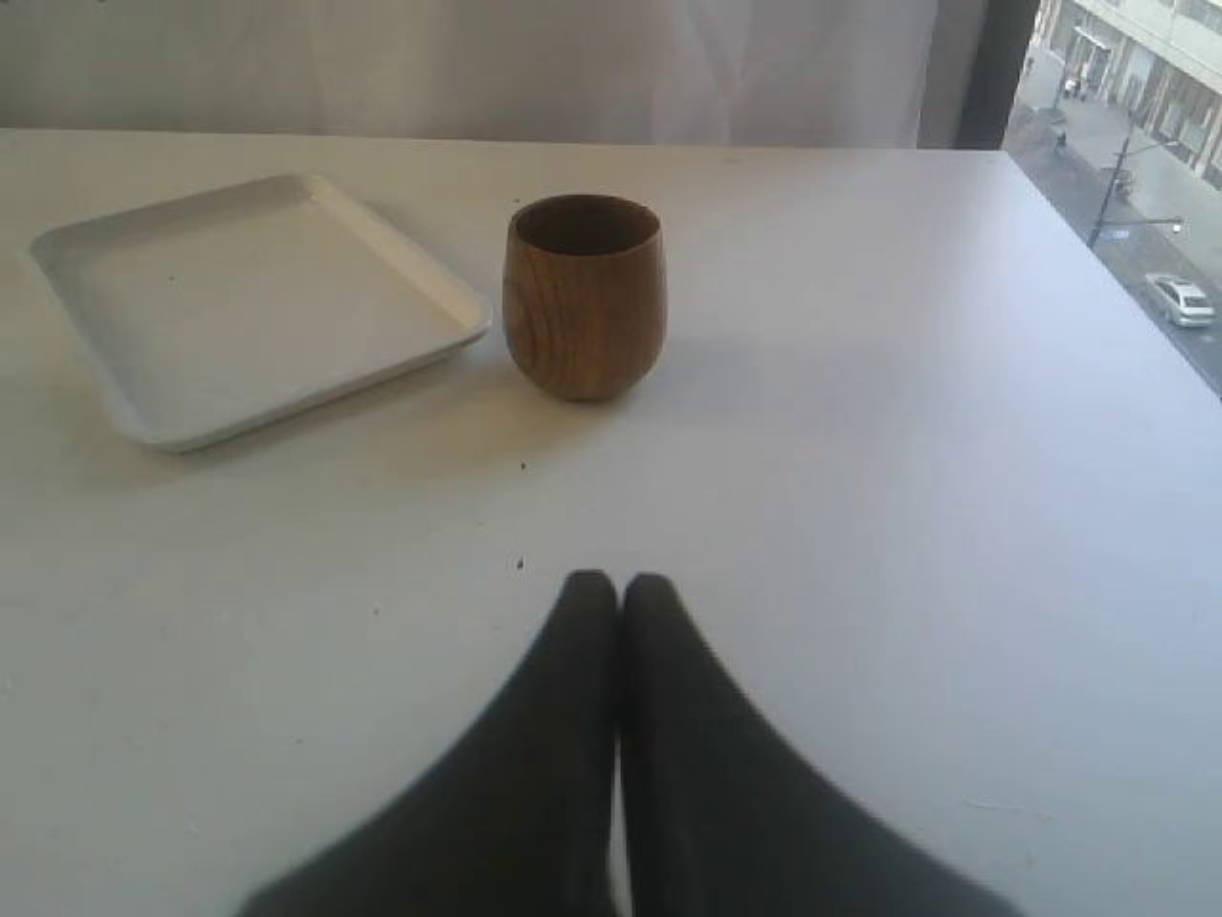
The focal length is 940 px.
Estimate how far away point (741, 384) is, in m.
0.483
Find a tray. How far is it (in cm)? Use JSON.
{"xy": [251, 308], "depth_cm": 52.4}
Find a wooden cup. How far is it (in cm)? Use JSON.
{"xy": [587, 295], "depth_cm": 42.0}
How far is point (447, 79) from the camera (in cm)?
74.4
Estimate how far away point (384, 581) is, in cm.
36.5
